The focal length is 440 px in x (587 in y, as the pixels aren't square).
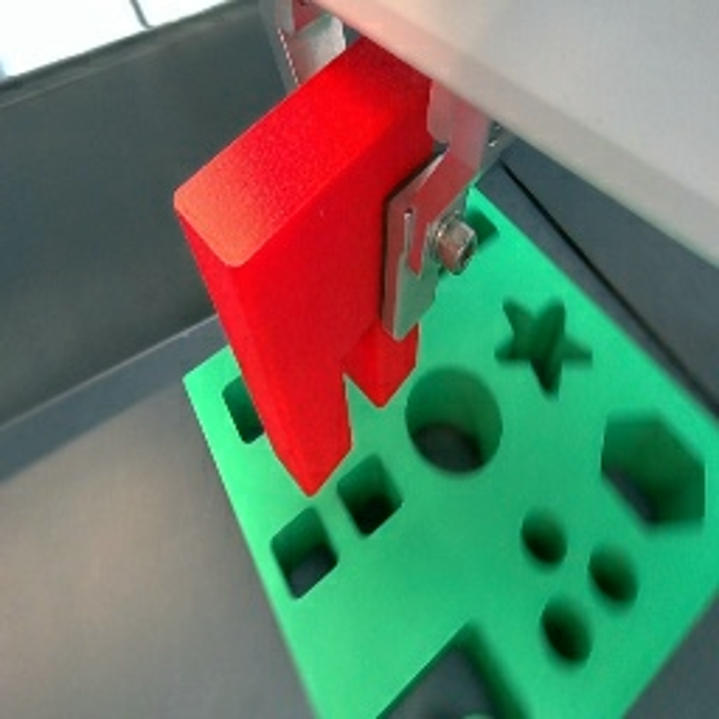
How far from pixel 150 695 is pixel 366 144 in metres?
0.243

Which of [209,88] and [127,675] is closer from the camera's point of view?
[127,675]

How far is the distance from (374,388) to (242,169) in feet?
0.313

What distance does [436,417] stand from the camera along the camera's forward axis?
0.943 ft

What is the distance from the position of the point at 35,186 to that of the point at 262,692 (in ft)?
0.850

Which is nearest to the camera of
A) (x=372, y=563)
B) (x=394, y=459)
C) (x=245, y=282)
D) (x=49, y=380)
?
(x=245, y=282)

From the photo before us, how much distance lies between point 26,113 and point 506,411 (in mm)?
301

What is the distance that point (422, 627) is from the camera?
0.196 metres

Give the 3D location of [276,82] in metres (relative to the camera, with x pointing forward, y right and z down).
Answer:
(0.298, -0.051, -0.142)

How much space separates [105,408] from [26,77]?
0.161 m

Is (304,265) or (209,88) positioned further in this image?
(209,88)

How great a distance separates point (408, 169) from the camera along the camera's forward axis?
121mm

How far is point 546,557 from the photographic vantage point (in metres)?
0.228

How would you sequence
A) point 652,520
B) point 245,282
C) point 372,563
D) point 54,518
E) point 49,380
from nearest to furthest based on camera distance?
1. point 245,282
2. point 372,563
3. point 652,520
4. point 54,518
5. point 49,380

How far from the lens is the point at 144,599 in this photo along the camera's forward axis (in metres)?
0.255

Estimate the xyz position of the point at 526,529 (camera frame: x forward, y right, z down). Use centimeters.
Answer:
(22.6, 9.1, 6.6)

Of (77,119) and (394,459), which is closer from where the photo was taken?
(394,459)

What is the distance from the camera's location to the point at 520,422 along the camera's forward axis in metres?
0.238

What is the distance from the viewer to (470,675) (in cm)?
22.7

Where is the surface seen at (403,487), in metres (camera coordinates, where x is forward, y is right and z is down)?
(0.226, 0.027, 0.049)

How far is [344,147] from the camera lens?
10.7cm

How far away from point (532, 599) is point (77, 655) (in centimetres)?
24.4

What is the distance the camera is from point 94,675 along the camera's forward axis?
238 mm
